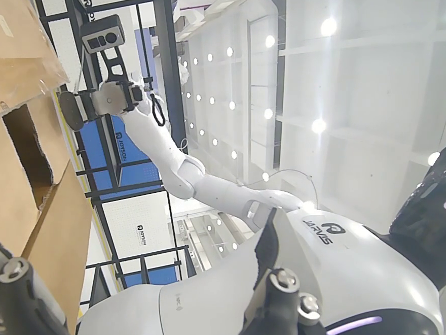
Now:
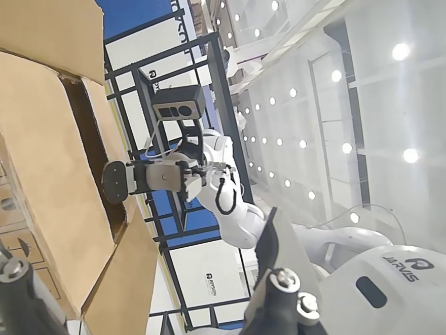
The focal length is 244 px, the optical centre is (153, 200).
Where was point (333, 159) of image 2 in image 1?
[256, 123]
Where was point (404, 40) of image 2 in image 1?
[333, 16]
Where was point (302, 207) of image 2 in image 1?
[225, 165]
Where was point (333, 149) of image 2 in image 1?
[257, 113]
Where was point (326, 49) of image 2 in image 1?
[265, 11]
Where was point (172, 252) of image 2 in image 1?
[104, 205]
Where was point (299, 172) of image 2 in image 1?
[226, 132]
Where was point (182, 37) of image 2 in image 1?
out of view
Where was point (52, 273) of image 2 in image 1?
out of view
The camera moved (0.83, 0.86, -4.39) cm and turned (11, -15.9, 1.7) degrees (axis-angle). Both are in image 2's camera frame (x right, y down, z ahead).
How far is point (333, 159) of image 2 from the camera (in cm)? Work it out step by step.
In image 1: (256, 123)
Lens distortion: too large to triangulate
Estimated depth ≈ 502.7 cm
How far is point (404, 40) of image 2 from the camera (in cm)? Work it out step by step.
In image 1: (333, 16)
Lens distortion: too large to triangulate
Estimated depth ≈ 322.7 cm
